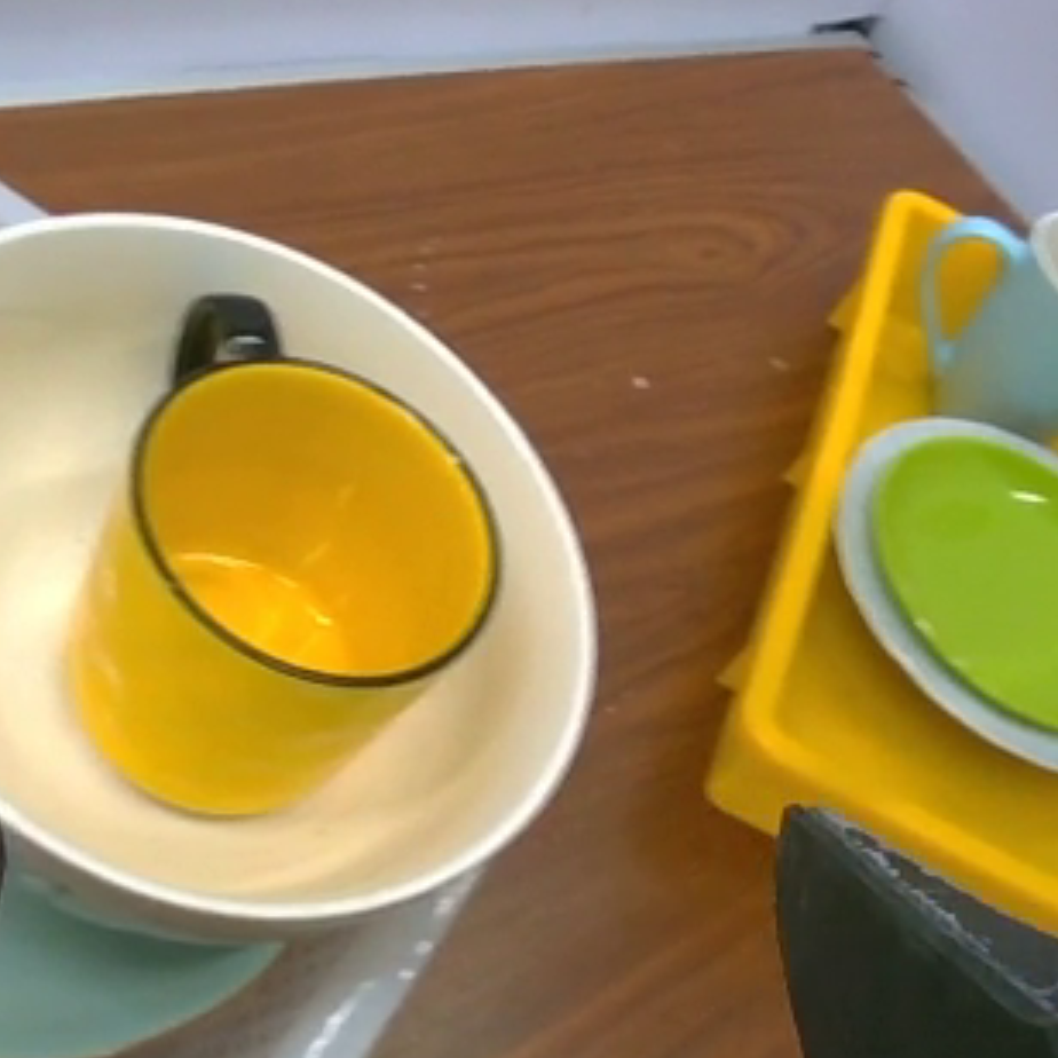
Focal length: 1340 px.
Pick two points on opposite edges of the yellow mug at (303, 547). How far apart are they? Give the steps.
Actual span ~ 11.3 cm
Edge pixels: (194, 811), (371, 386)
Span in the image = sqrt((371 - 194)**2 + (811 - 386)**2) = 460 px
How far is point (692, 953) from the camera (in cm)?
46.6
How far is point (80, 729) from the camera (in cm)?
33.8
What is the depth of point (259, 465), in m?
0.340
